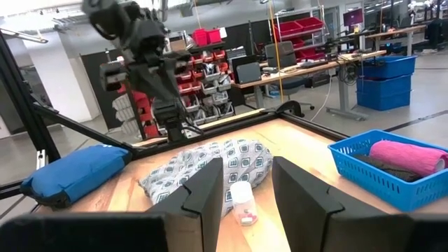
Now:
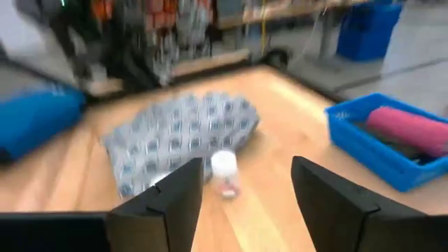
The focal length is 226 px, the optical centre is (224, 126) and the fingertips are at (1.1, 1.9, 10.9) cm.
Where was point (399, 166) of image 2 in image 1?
[394, 186]
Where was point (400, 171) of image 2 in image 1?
[396, 191]
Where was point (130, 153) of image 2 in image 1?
[165, 186]
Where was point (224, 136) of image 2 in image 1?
[242, 171]
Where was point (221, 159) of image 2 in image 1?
[239, 188]
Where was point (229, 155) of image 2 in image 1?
[245, 184]
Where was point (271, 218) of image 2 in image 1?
[284, 238]
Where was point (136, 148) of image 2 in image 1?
[170, 182]
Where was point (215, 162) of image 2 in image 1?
[234, 193]
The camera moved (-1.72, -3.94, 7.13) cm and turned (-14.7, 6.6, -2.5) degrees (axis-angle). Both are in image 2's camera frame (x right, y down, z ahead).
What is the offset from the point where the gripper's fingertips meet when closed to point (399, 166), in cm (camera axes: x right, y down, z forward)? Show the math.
Same point in image 1: (394, 186)
Lens distortion: small
Without the rotation = (394, 186) rotated by (14.7, -6.6, 2.5) degrees = (350, 131)
Shift in x = 350 - 399 = -49 px
Pixels from centre = 350 - 224 = 126 px
Depth = (focal length * move right - pixels from centre * move ahead) / shift = (226 * (-1.72) - 126 * 7.13) / (-49) = (-388.72 - 898.38) / (-49) = -1287.1 / (-49) = 26.3 cm
Right of the camera ≈ 20.6 cm
Down from the camera ≈ 4.7 cm
From the fingertips = (right, down, depth) - fingertips = (20.6, 4.7, 26.3) - (1.1, 1.9, 10.9) = (19.5, 2.8, 15.4) cm
Between the fingers? no
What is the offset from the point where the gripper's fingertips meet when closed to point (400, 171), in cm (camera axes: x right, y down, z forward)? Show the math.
Same point in image 1: (396, 191)
Lens distortion: small
Without the rotation = (396, 191) rotated by (14.7, -6.6, 2.5) degrees = (351, 135)
Shift in x = 351 - 400 = -49 px
Pixels from centre = 351 - 224 = 127 px
Depth = (focal length * move right - pixels from centre * move ahead) / shift = (226 * (-1.72) - 127 * 7.13) / (-49) = (-388.72 - 905.51) / (-49) = -1294.23 / (-49) = 26.4 cm
Right of the camera ≈ 20.8 cm
Down from the camera ≈ 5.3 cm
From the fingertips = (right, down, depth) - fingertips = (20.8, 5.3, 26.4) - (1.1, 1.9, 10.9) = (19.7, 3.4, 15.5) cm
Between the fingers? no
